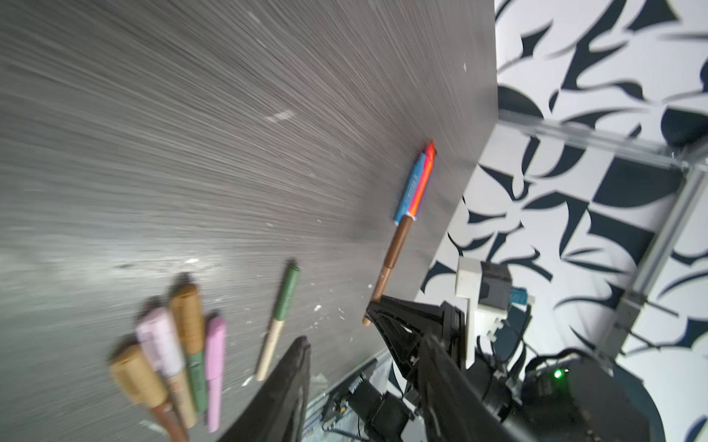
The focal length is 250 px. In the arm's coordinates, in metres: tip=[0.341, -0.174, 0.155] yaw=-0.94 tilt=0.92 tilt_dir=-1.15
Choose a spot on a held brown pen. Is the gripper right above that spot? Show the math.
Held brown pen: pixel (391, 263)
Where the gripper would land: (196, 212)
Gap right in the image ≈ 0.125 m
Gap up in the image ≈ -0.099 m
Image right, in the arm's axes = (cos(yaw), sin(yaw)) = (cos(-0.94), sin(-0.94)) = (0.590, -0.808)
Image up, in the arm's axes = (-sin(yaw), cos(yaw)) = (0.808, 0.590)
Move = gap right × image right + gap up × image up = 0.125 × (0.590, -0.808) + (-0.099) × (0.808, 0.590) = (-0.006, -0.159) m
Goal = tip + move = (0.341, -0.174) + (-0.006, -0.159) = (0.335, -0.333) m
Distance to move = √((-0.006)² + (-0.159)²) = 0.159 m
Lined up (within 0.02 m)? 0.159 ≥ 0.02, so no
